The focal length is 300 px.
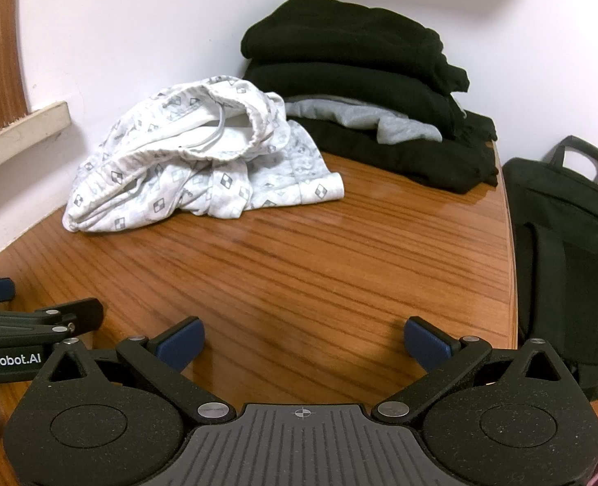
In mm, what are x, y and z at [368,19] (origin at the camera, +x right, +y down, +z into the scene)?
(104, -346, 377)

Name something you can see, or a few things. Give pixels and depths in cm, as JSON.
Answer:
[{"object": "black bag", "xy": [563, 253], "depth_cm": 39.4}, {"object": "wooden table", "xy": [338, 261], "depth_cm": 19.6}]

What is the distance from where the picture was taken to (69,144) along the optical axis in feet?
0.833

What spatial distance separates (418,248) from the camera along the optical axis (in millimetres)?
208

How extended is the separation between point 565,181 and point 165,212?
2.364ft

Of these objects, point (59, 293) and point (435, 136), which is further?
point (435, 136)

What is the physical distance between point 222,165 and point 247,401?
170 mm

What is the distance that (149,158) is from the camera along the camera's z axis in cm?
20.4

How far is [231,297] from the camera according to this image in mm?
171

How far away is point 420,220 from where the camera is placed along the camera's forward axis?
23.8 centimetres

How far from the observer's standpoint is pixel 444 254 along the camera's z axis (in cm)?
20.3

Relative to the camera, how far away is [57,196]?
25.8 centimetres

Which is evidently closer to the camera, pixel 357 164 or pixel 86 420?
pixel 86 420

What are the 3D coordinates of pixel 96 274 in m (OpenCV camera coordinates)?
(-0.143, 0.022, 0.183)

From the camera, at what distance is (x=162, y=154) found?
0.681 ft

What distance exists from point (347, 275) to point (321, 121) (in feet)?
0.819

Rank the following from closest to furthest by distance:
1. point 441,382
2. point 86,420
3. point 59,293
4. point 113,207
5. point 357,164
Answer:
point 86,420, point 441,382, point 59,293, point 113,207, point 357,164

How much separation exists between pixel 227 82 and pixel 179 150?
7.2 centimetres
